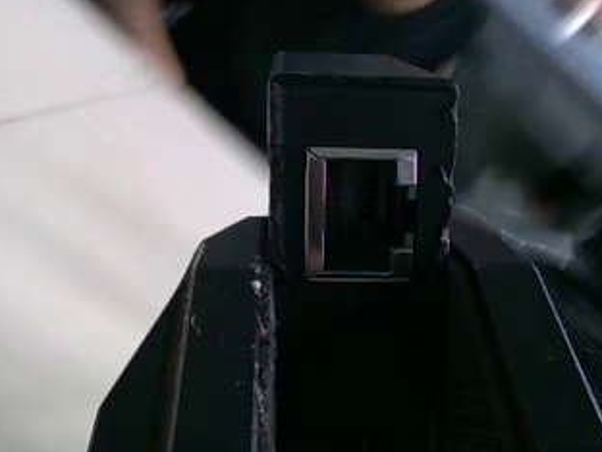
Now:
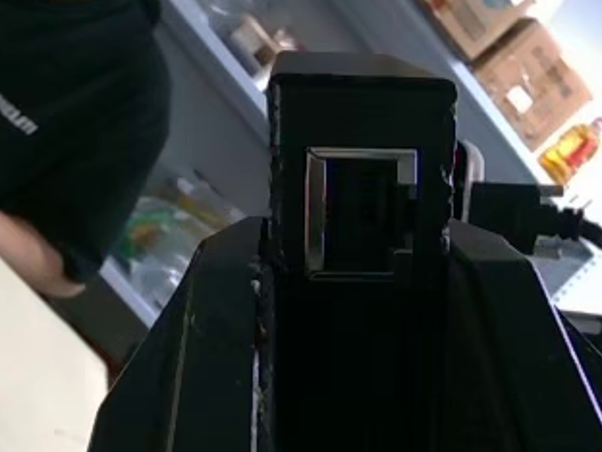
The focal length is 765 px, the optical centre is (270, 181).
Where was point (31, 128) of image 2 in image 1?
hidden
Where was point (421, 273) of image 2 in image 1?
on the gripper
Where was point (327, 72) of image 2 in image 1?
on the gripper
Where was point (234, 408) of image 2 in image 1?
on the gripper
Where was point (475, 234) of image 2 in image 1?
on the gripper
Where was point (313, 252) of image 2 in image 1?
moved
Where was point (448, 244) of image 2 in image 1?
on the gripper
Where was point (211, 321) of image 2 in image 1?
on the gripper
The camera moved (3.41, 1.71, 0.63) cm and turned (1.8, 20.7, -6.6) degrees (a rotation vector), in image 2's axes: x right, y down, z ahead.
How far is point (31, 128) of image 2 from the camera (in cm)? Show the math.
In image 1: hidden, so can't triangulate
Depth ≈ 87.0 cm
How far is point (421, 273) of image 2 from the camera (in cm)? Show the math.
In image 1: it moves with the camera, so can't triangulate
Depth ≈ 8.5 cm
